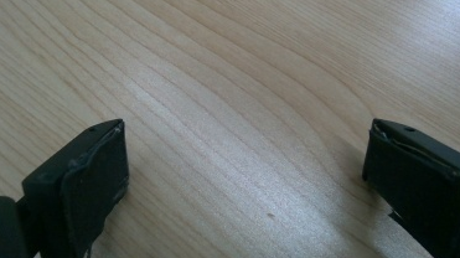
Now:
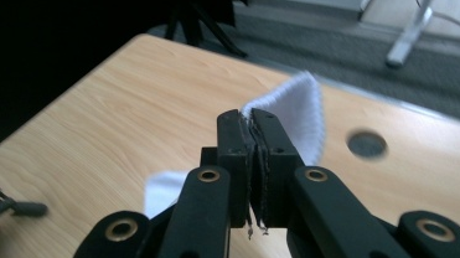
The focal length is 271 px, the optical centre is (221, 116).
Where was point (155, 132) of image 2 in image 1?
out of view
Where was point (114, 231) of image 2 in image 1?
on the gripper
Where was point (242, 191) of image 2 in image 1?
on the gripper
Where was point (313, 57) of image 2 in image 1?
out of view
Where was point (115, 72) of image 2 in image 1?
out of view
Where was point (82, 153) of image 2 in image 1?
out of view
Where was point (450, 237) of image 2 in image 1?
on the gripper
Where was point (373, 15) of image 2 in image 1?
out of view
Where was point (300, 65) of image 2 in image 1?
out of view
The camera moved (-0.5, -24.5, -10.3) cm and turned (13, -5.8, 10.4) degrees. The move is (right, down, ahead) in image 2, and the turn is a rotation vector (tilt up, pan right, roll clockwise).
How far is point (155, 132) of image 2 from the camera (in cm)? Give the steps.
In image 1: out of view, so can't triangulate
Depth ≈ 44.7 cm
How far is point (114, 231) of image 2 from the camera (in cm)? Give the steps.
In image 1: it moves with the camera, so can't triangulate
Depth ≈ 5.6 cm
